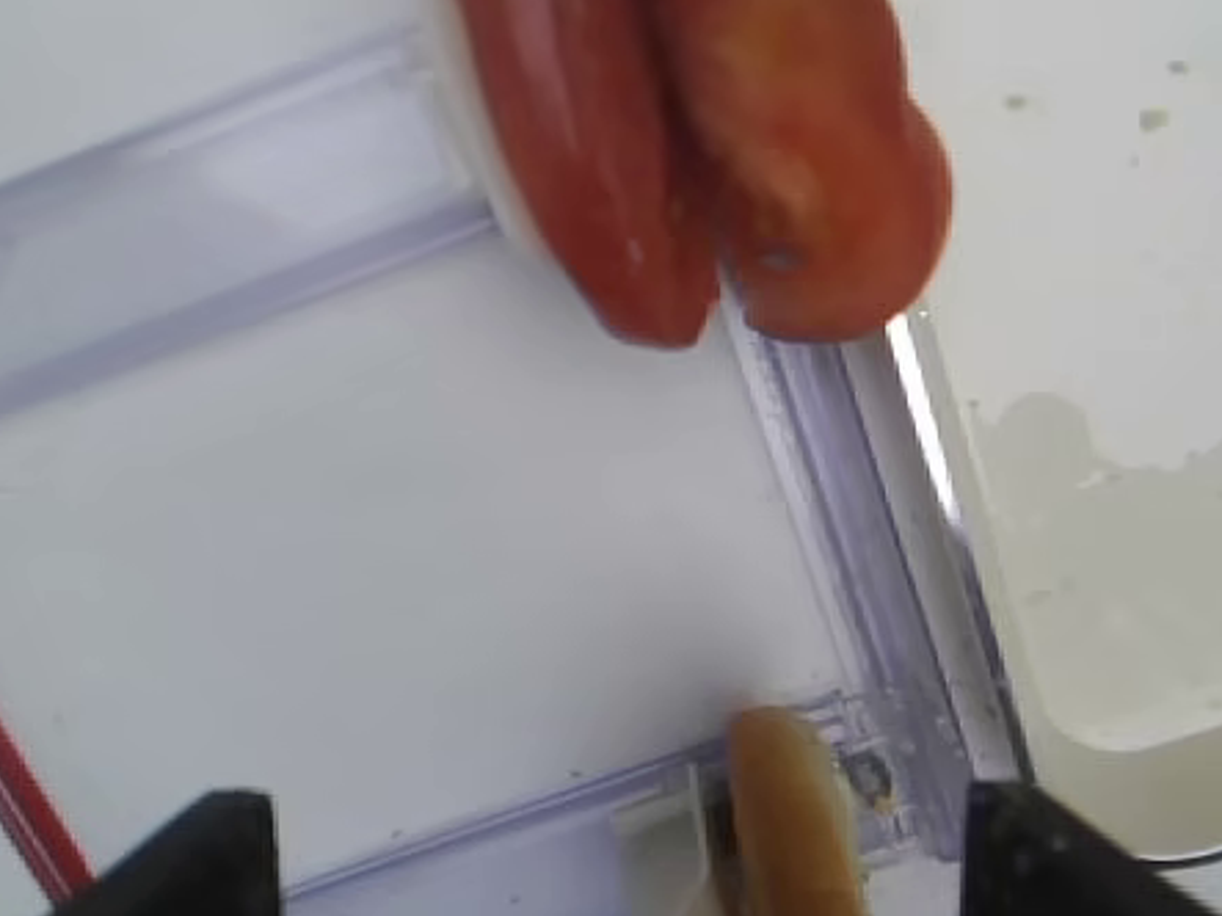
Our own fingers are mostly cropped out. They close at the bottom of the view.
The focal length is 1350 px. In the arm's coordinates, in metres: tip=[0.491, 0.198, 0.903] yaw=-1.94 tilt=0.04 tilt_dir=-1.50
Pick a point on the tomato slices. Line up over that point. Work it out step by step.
Tomato slices: pixel (702, 136)
Spot straight below the gripper: (585, 475)
Error right in the picture ≈ 0.016 m
Error up in the picture ≈ 0.059 m
Picture right, in the arm's axes = (cos(yaw), sin(yaw)) = (cos(-1.94), sin(-1.94)) = (-0.361, -0.933)
Picture up, in the arm's axes = (-sin(yaw), cos(yaw)) = (0.933, -0.361)
Move = error right · picture right + error up · picture up = 0.016 · (-0.361, -0.933) + 0.059 · (0.933, -0.361) = (0.049, -0.036) m
Goal = tip + move = (0.491, 0.198) + (0.049, -0.036) = (0.540, 0.162) m
Distance to move = √(0.049² + (-0.036)²) = 0.061 m
Lined up to begin with (within 0.02 m)? 0.061 ≥ 0.02, so no
